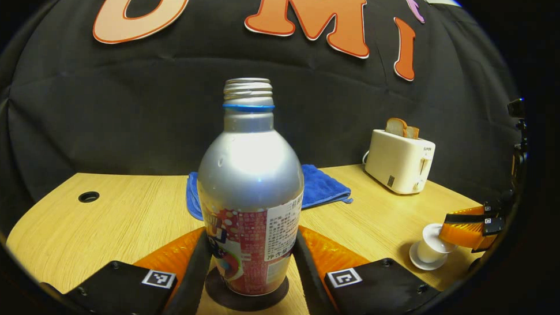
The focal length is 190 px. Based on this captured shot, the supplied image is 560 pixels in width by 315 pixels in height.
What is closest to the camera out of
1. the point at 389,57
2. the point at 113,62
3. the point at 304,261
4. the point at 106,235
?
the point at 304,261

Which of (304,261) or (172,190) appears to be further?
(172,190)

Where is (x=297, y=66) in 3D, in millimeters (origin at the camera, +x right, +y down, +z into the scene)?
(47, -232, 372)

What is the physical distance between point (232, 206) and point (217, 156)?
0.092 feet

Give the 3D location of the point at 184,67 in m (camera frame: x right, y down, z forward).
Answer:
(-0.188, -0.210, 0.295)

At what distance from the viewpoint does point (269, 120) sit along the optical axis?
0.297ft

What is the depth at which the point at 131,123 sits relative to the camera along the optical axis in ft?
1.00

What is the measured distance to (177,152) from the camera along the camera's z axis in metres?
0.37

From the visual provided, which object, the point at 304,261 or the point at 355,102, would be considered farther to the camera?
the point at 355,102

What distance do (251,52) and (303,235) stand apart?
38.1cm

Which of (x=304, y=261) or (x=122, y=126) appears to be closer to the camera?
(x=304, y=261)

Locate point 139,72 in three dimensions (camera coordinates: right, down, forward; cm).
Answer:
(-28.5, -20.1, 26.2)

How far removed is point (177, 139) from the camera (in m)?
0.36

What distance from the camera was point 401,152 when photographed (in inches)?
14.12

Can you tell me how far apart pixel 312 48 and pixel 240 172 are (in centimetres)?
41.5

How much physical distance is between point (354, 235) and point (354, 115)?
0.35 m

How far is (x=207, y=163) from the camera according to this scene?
8.6 centimetres

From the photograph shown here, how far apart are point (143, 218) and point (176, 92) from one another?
0.29 m

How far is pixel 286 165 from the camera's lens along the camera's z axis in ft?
0.29

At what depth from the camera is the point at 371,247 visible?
220 mm

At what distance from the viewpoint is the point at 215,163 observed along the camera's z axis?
0.08 m

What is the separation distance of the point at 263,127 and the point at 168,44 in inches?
14.35

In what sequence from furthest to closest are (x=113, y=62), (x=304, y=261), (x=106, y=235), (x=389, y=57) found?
1. (x=389, y=57)
2. (x=113, y=62)
3. (x=106, y=235)
4. (x=304, y=261)
